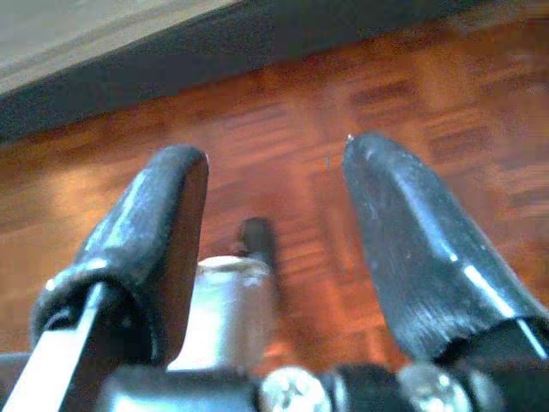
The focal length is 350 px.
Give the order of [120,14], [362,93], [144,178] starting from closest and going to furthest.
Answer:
[144,178]
[120,14]
[362,93]

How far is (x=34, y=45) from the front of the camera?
41.0 cm

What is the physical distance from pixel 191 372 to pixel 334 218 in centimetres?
62.2

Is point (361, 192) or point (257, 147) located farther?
point (257, 147)

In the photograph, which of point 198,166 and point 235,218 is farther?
point 235,218

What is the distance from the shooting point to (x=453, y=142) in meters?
0.66

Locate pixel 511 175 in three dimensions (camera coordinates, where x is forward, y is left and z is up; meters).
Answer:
(0.658, -0.465, 0.051)

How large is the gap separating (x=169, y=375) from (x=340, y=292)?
0.65 metres

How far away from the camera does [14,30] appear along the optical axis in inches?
15.00

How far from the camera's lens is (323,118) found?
65.1cm

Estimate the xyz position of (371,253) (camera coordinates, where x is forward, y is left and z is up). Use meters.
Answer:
(0.080, -0.023, -0.012)

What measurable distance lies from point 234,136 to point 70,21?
319 mm

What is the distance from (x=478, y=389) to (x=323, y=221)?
24.03 inches

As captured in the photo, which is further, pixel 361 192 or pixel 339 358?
pixel 339 358

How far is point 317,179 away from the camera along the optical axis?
2.151 feet

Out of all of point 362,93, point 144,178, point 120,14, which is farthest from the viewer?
point 362,93

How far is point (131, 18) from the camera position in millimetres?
415

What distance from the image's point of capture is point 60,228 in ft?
2.22

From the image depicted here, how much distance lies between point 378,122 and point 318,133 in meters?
0.12

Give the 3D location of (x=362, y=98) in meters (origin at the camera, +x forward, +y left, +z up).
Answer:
(0.649, -0.171, 0.197)

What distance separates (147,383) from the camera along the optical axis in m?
0.05

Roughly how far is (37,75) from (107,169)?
228mm

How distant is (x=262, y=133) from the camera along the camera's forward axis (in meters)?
0.65
